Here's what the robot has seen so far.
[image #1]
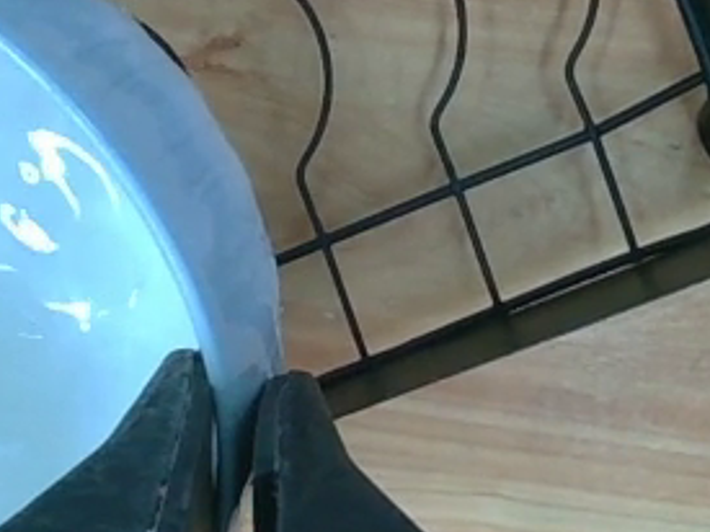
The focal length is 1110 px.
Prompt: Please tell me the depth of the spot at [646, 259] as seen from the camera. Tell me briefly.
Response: Looks like 29.1cm.

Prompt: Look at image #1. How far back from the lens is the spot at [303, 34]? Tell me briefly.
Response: Close to 29.7cm.

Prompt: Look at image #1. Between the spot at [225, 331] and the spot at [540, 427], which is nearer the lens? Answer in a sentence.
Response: The spot at [225, 331] is closest.

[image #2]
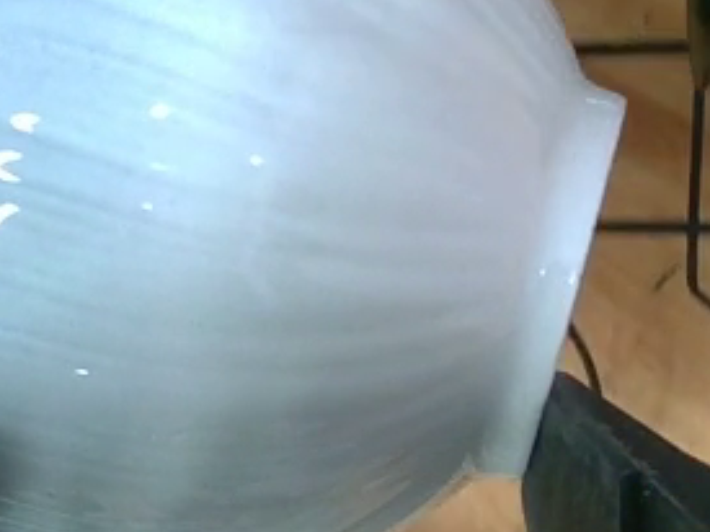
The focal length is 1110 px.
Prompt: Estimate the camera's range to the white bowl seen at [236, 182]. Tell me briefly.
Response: Looks like 10.5cm.

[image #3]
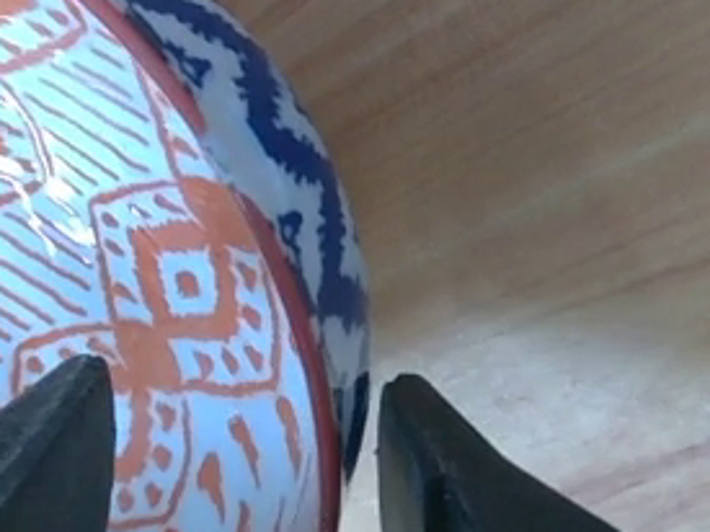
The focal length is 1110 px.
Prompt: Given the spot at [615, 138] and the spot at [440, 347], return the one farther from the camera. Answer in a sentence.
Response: It would be the spot at [440, 347].

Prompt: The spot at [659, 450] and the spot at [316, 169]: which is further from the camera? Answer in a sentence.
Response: The farther one is the spot at [659, 450].

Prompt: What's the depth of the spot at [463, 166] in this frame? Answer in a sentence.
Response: The camera is 15.3cm from the spot at [463, 166].

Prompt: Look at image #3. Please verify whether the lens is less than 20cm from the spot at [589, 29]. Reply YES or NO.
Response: YES.

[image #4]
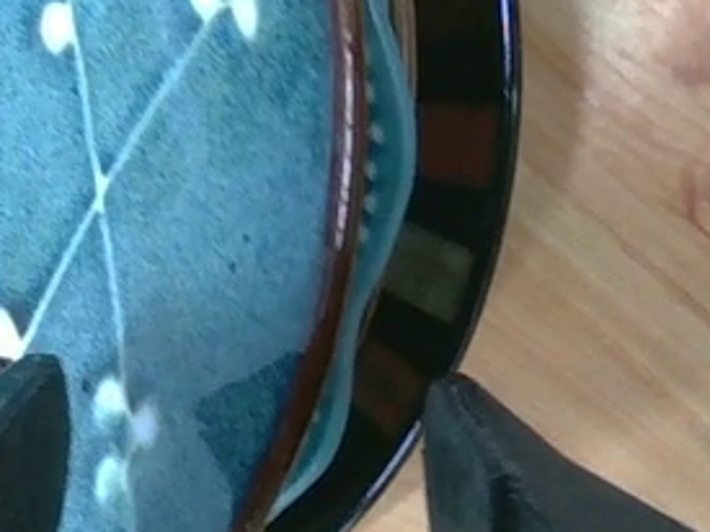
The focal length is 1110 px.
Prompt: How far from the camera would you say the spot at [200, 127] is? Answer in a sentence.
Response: It's about 14.9cm away.

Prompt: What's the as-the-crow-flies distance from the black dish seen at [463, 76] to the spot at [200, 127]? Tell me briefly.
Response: Looks like 3.8cm.

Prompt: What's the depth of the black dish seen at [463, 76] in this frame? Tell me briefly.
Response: Roughly 15.8cm from the viewpoint.

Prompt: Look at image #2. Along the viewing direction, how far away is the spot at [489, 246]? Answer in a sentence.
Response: I'd say 11.8cm.

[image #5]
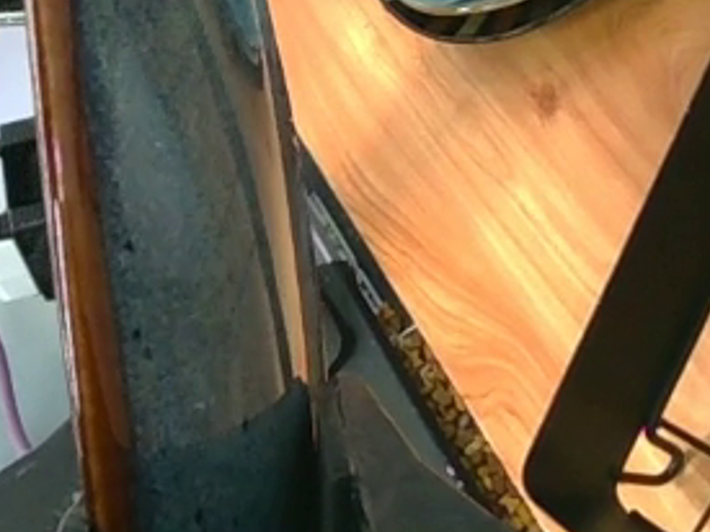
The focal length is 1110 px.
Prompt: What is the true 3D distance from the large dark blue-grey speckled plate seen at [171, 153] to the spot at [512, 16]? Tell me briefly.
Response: Somewhere around 38.6cm.

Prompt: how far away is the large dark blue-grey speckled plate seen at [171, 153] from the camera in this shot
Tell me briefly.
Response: 9.8cm from the camera.

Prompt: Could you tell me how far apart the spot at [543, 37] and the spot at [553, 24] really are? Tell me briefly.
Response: Around 0.7cm, point to point.

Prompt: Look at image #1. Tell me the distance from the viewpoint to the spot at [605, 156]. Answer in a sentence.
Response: It's about 28.9cm away.

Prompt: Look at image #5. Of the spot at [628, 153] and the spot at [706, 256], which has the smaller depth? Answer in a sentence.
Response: The spot at [706, 256] is closest.

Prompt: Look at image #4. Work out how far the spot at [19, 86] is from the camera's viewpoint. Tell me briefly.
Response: About 16.3cm from the camera.

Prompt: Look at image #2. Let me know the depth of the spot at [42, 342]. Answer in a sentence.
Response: Its depth is about 10.7cm.

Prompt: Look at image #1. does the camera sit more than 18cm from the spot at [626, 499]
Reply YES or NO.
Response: YES.

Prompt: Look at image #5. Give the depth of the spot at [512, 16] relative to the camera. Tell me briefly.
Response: Somewhere near 46.4cm.

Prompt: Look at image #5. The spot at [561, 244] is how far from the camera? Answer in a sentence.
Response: That's 45.8cm.

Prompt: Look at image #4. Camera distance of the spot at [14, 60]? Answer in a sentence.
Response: That's 16.3cm.

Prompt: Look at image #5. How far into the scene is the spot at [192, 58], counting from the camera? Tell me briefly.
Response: Looks like 10.3cm.

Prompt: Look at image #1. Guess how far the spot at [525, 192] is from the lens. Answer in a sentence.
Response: It's 29.6cm away.

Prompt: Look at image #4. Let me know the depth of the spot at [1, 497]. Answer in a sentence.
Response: I'd say 11.5cm.

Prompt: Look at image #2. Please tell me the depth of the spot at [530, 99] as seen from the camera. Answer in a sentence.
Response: I'd say 12.2cm.

